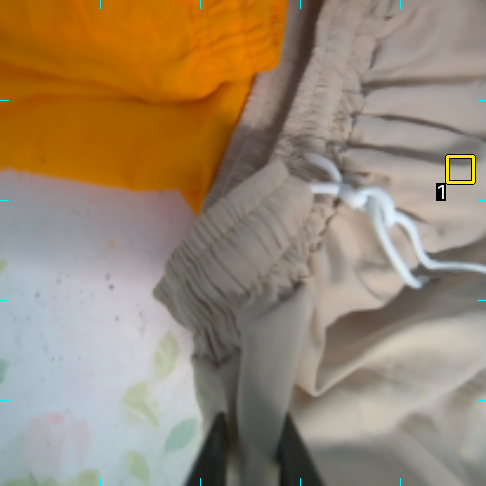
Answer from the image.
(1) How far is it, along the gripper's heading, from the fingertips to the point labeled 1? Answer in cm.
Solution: 12.3 cm.
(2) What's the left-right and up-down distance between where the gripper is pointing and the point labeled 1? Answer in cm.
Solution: Right 14.0 cm, up 5.8 cm.
